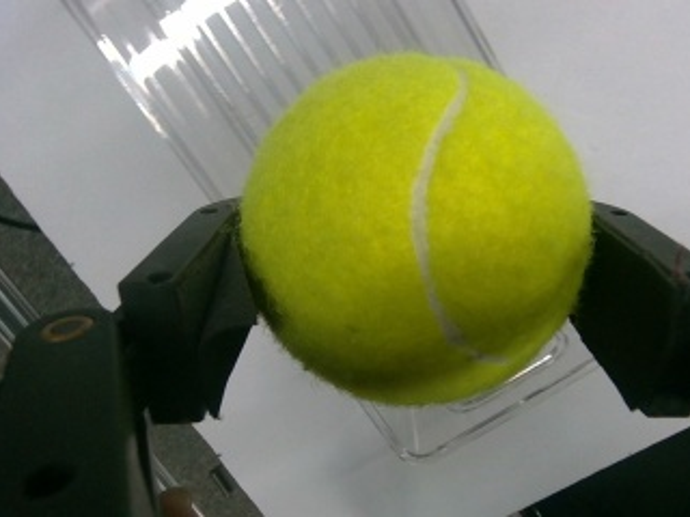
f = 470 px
If I'm looking through this camera, how far away is point (449,93)? around 7 cm
Hey, which is nearer the camera, point (473,164) or point (294,444)? point (473,164)
What's the distance from my viewpoint to point (665,427)? around 24 cm
